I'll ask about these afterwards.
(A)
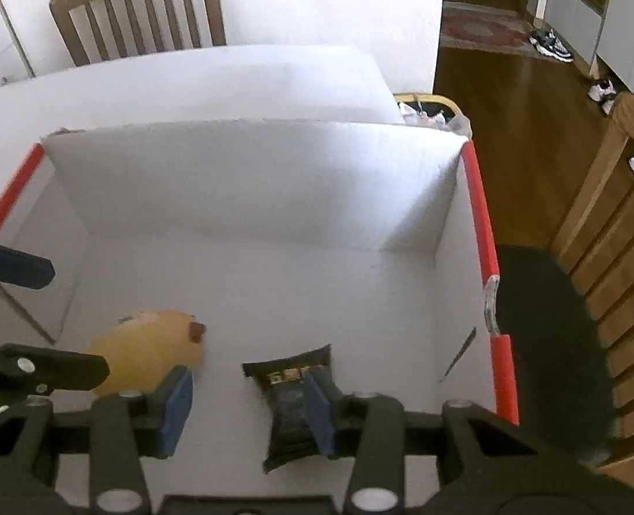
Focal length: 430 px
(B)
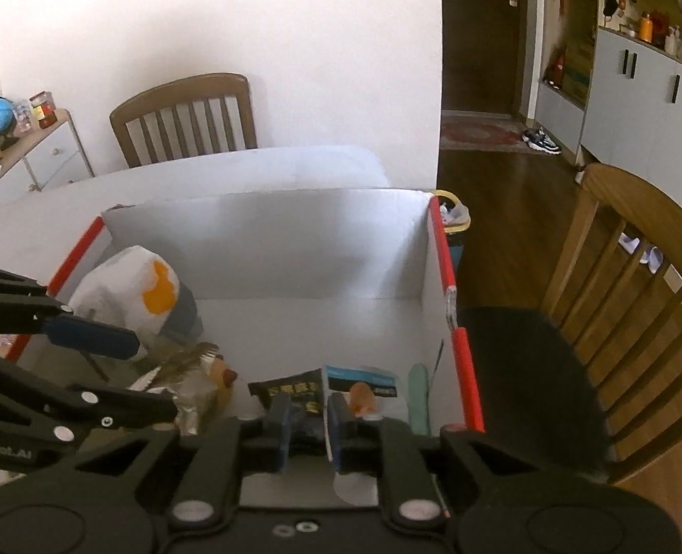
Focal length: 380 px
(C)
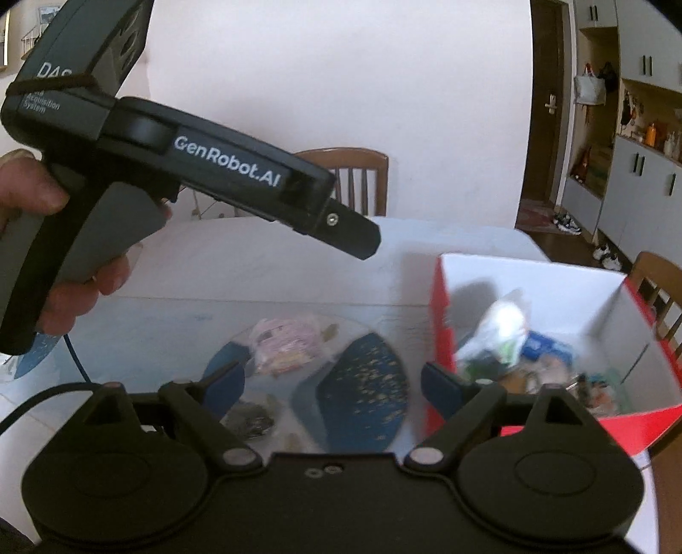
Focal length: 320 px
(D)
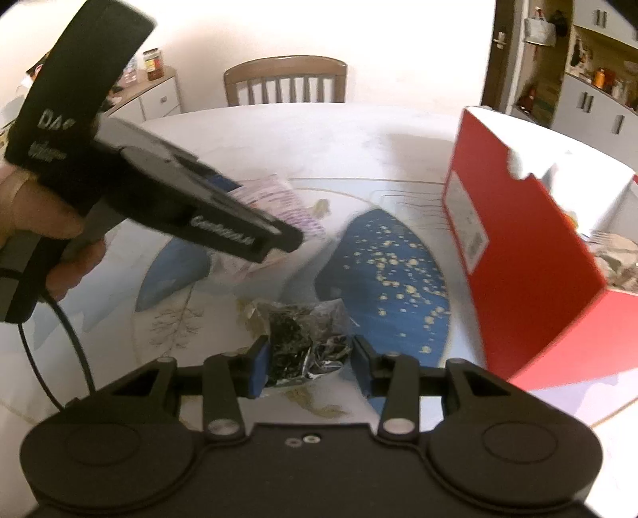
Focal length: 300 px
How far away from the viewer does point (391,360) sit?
Approx. 9.6 cm
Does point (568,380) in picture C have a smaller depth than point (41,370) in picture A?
No
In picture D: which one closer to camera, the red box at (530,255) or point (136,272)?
The red box at (530,255)
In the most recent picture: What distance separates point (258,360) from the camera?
Approx. 10.2 cm
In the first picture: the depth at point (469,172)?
Approx. 22.1 cm
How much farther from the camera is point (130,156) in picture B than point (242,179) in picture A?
80.6 cm
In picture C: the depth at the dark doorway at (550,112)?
Approx. 206.4 cm
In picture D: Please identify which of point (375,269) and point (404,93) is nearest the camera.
Point (375,269)
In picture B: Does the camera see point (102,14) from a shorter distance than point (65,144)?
Yes
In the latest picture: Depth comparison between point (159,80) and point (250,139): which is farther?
Point (159,80)
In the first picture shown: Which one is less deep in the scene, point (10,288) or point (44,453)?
Point (44,453)
